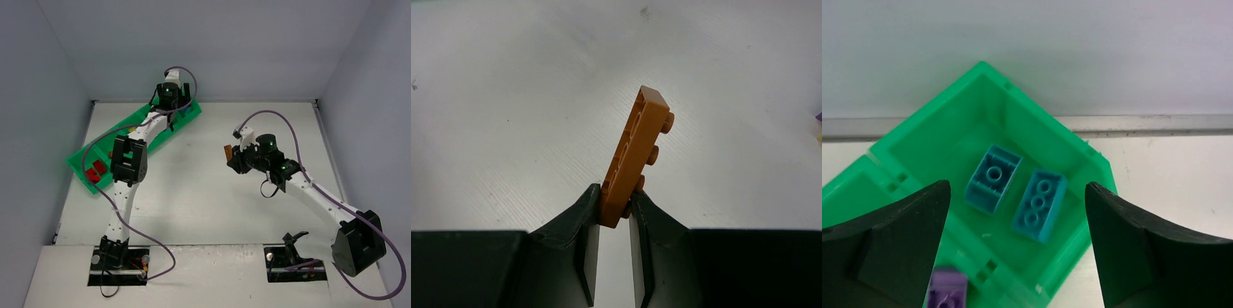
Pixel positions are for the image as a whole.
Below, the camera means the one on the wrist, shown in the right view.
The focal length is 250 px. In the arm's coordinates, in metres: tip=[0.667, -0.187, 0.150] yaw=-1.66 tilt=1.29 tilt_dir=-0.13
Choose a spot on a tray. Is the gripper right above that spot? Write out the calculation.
Tray: pixel (944, 138)
Spot straight below the gripper: (1004, 218)
Error right in the image ≈ -0.060 m
Error up in the image ≈ 0.065 m
Image right, in the arm's axes = (cos(yaw), sin(yaw)) = (cos(-1.66), sin(-1.66)) = (-0.089, -0.996)
Image up, in the arm's axes = (-sin(yaw), cos(yaw)) = (0.996, -0.089)
Move = error right * image right + error up * image up = -0.060 * (-0.089, -0.996) + 0.065 * (0.996, -0.089) = (0.070, 0.054) m
Target = tip + move = (0.667, -0.187) + (0.070, 0.054) = (0.737, -0.133) m
Length of the move = sqrt(0.070^2 + 0.054^2) = 0.088 m
Lined up (within 0.02 m)? 0.088 >= 0.02, so no
